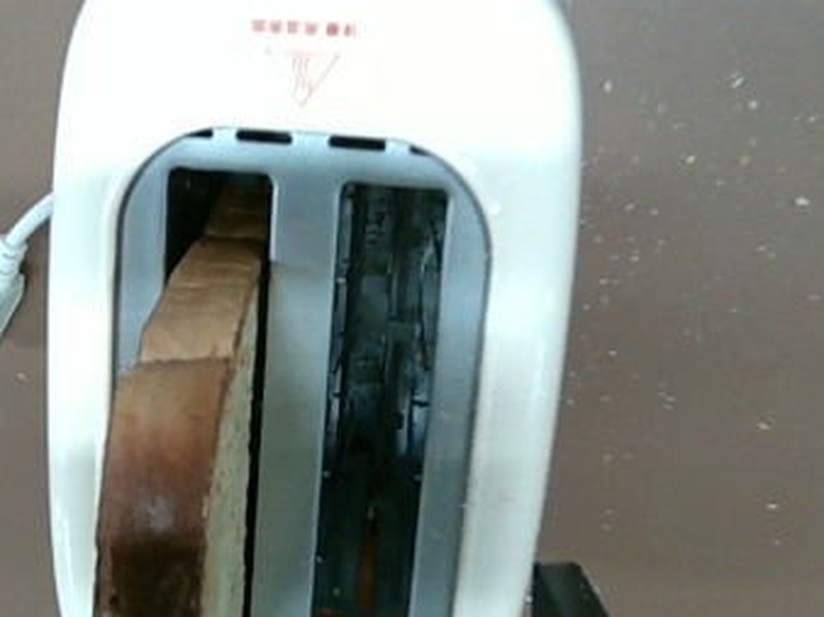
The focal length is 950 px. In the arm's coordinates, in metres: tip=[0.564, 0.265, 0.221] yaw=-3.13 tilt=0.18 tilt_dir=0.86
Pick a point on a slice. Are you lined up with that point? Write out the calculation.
Slice: at (179, 532)
Where the gripper would land: (308, 411)
Offset right in the picture ≈ -0.013 m
Offset up in the picture ≈ 0.010 m, after correcting for the viewing angle (in raw pixels, the point is below the landing spot)
Picture right, in the arm's axes = (cos(yaw), sin(yaw)) = (cos(-3.13), sin(-3.13)) = (-1.000, -0.012)
Picture up, in the arm's axes = (-sin(yaw), cos(yaw)) = (0.012, -1.000)
Move = offset right × picture right + offset up × picture up = -0.013 × (-1.000, -0.012) + 0.010 × (0.012, -1.000) = (0.013, -0.010) m
Target = tip + move = (0.564, 0.265) + (0.013, -0.010) = (0.577, 0.255) m
Length of the move = √(0.013² + (-0.010)²) = 0.016 m
Lined up (within 0.02 m)? 0.016 < 0.02, so yes
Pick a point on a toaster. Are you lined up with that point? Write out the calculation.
Toaster: at (318, 154)
Where the gripper would land: (308, 411)
Offset right in the picture ≈ 0.004 m
Offset up in the picture ≈ 0.064 m
Picture right, in the arm's axes = (cos(yaw), sin(yaw)) = (cos(-3.13), sin(-3.13)) = (-1.000, -0.012)
Picture up, in the arm's axes = (-sin(yaw), cos(yaw)) = (0.012, -1.000)
Move = offset right × picture right + offset up × picture up = 0.004 × (-1.000, -0.012) + 0.064 × (0.012, -1.000) = (-0.003, -0.064) m
Target = tip + move = (0.564, 0.265) + (-0.003, -0.064) = (0.561, 0.201) m
Length of the move = √((-0.003)² + (-0.064)²) = 0.064 m
Lined up (within 0.02 m)? 0.064 ≥ 0.02, so no
